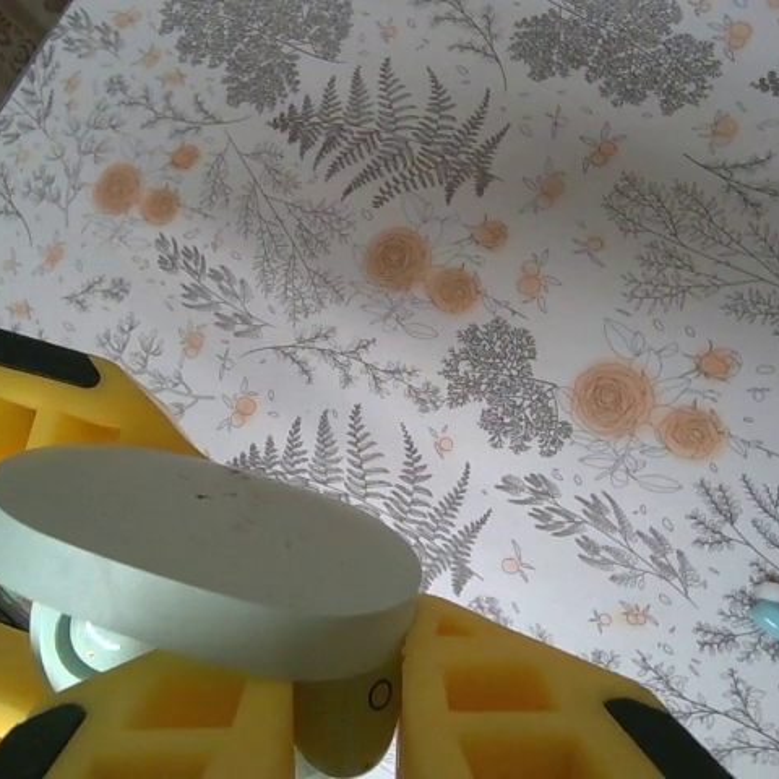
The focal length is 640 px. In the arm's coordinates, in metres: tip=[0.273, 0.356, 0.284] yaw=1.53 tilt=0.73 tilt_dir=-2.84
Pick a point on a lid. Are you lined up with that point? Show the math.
Lid: pixel (206, 560)
Where the gripper would land, going straight down: (479, 563)
Gap right in the image ≈ -0.006 m
Gap up in the image ≈ 0.011 m
Image right, in the arm's axes = (cos(yaw), sin(yaw)) = (cos(1.53), sin(1.53)) = (0.041, 0.999)
Image up, in the arm's axes = (-sin(yaw), cos(yaw)) = (-0.999, 0.041)
Move = gap right · image right + gap up · image up = -0.006 · (0.041, 0.999) + 0.011 · (-0.999, 0.041) = (-0.011, -0.006) m
Goal = tip + move = (0.273, 0.356) + (-0.011, -0.006) = (0.262, 0.350) m
Length of the move = √((-0.011)² + (-0.006)²) = 0.013 m
Lined up (within 0.02 m)? 0.013 < 0.02, so yes
